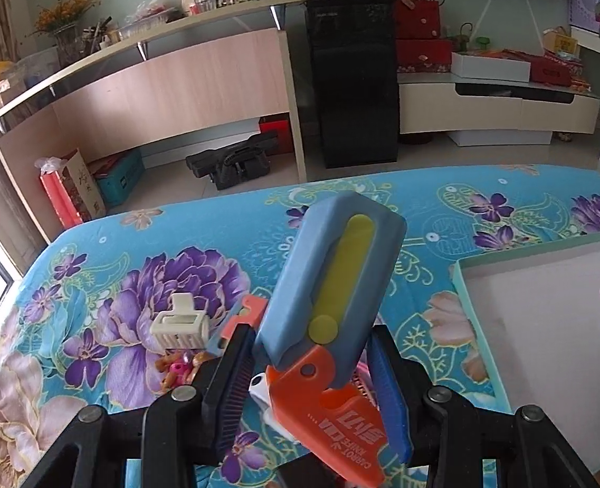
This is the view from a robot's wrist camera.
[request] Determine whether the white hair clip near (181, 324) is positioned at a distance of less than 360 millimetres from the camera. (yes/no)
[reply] yes
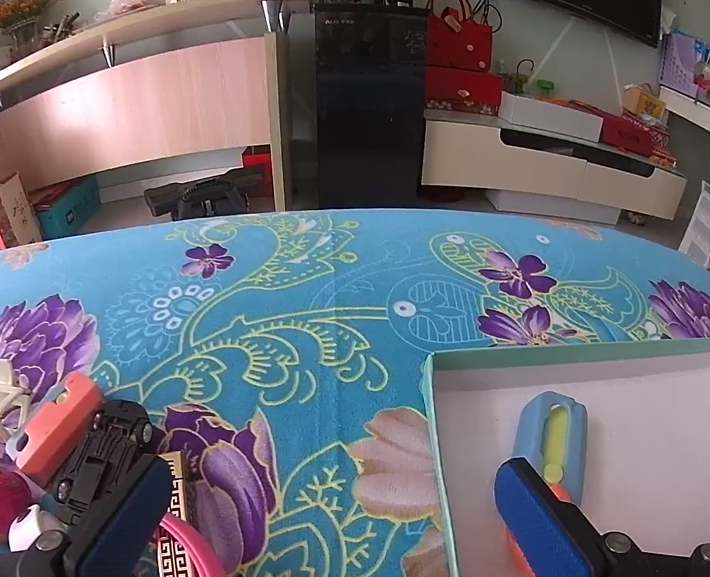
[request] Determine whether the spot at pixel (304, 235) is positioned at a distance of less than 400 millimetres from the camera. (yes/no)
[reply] yes
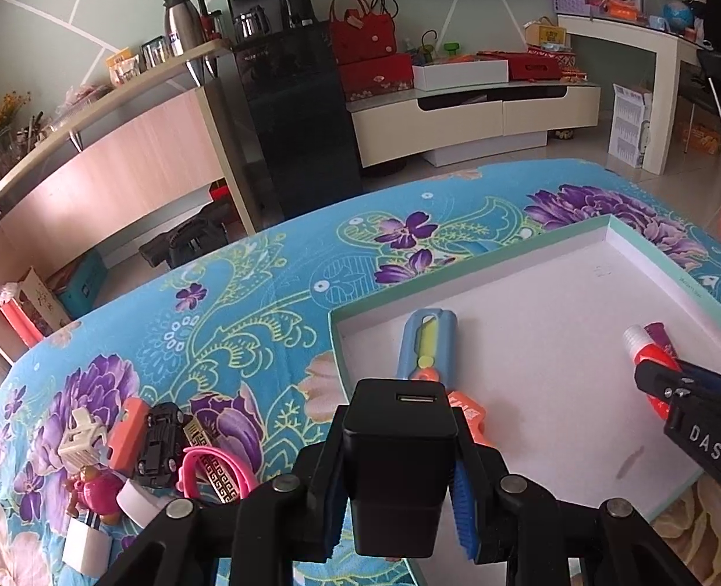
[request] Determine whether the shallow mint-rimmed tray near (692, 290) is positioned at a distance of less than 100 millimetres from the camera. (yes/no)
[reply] no
